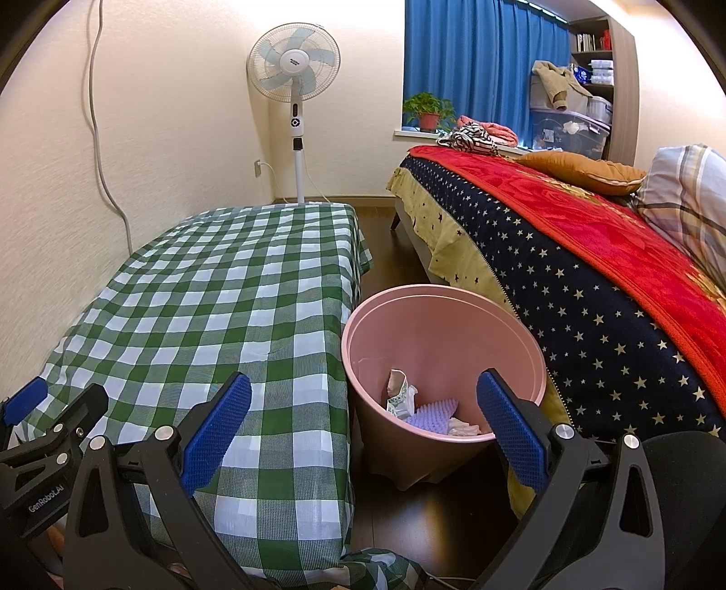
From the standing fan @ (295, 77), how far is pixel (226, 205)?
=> Around 716 millimetres
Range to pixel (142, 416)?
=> Around 193 millimetres
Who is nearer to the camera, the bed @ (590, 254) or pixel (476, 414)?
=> The bed @ (590, 254)
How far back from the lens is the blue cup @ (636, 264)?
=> Not in view
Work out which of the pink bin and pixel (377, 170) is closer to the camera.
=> The pink bin
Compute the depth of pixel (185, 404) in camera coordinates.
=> Around 216 millimetres
